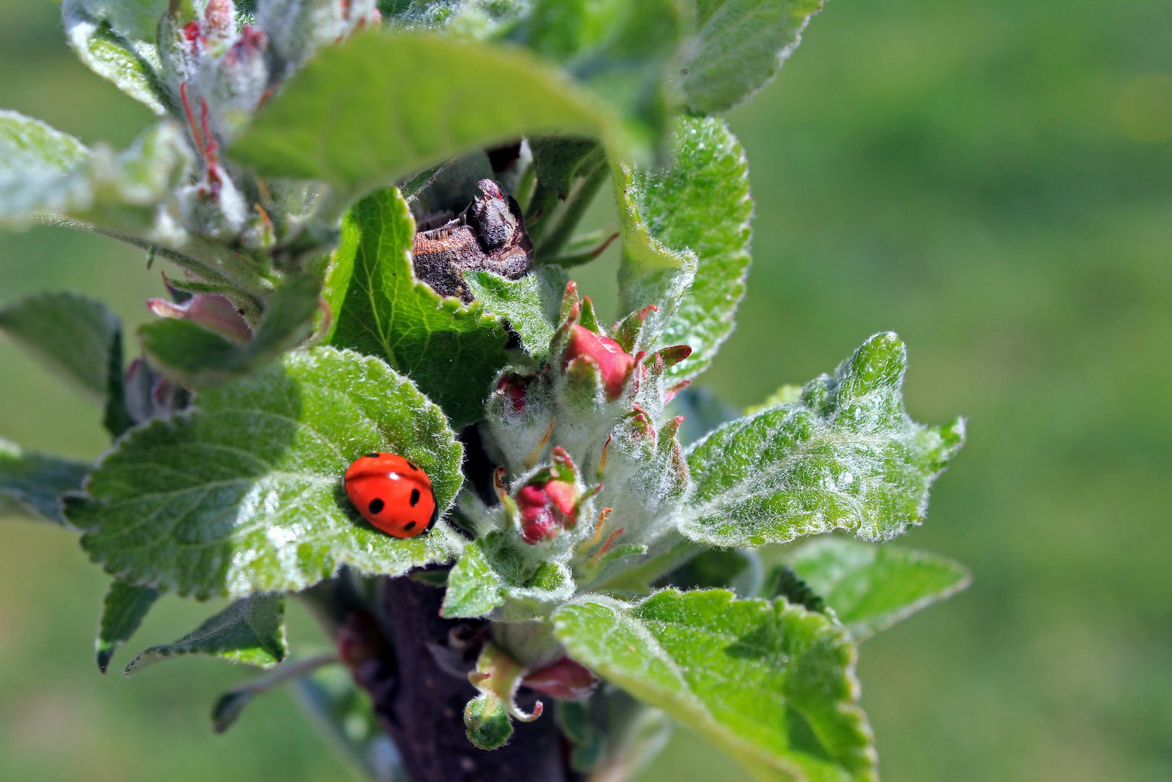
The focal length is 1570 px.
Q1. Which is closer to where the photo was taken from, the cluster of flower buds @ <589, 437> or the green leaf @ <412, 109>?
A1. the green leaf

Q2. distance the cluster of flower buds @ <589, 437> and the red ladybug shell @ <391, 494>
A2. 0.7 in

Q3. How wide do my fingers need to spread to hold the cluster of flower buds @ <589, 437>?
A3. 0.6 in

